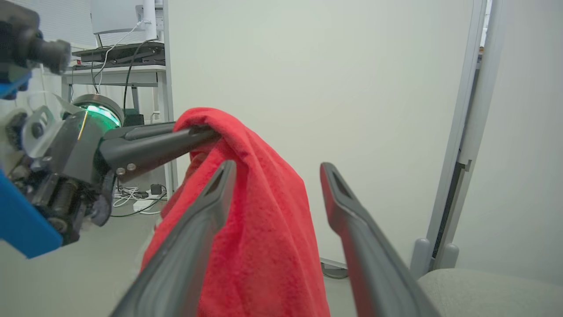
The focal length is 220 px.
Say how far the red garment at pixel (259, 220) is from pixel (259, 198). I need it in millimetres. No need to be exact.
13mm
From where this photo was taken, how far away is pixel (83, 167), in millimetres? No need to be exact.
112mm
